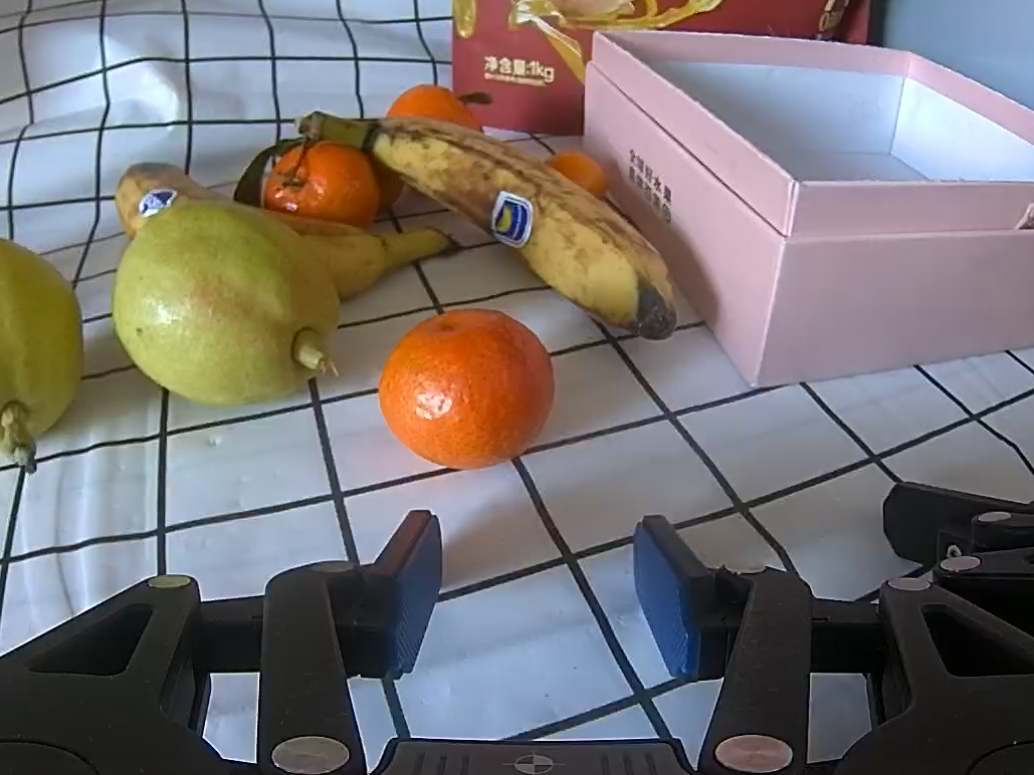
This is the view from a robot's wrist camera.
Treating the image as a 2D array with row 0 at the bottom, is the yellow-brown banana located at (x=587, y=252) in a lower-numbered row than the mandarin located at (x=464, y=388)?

No

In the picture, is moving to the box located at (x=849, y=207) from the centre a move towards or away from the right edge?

Towards

